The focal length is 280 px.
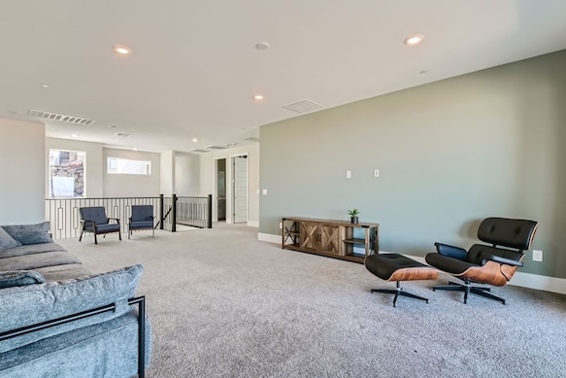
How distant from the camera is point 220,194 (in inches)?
413

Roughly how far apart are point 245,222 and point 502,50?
26.0 ft

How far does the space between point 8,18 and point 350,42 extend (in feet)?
10.3

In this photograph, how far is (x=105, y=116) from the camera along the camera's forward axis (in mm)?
5366

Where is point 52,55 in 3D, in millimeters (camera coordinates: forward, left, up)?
(2986, 2547, 1469)

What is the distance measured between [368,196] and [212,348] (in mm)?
3527

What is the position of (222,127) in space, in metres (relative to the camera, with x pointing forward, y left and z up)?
(6.36, 1.40, 1.41)

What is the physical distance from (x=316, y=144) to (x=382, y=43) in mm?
2609

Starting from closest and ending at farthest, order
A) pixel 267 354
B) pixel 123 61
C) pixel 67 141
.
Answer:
pixel 267 354, pixel 123 61, pixel 67 141

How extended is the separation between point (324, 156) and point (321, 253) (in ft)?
5.91

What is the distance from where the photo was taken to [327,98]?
462 cm

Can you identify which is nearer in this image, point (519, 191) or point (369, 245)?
point (519, 191)

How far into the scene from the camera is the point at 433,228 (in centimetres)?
400

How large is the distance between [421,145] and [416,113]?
1.62ft

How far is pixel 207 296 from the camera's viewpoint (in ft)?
9.50

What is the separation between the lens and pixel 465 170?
12.3ft

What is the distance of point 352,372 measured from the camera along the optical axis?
1704 mm

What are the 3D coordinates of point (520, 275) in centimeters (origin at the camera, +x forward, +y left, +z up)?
(336, -283, -103)

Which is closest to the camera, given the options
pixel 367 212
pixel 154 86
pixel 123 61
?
pixel 123 61

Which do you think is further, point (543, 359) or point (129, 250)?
point (129, 250)

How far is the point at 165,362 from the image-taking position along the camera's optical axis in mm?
1756

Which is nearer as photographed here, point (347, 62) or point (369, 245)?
point (347, 62)

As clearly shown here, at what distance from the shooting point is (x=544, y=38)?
9.58 ft
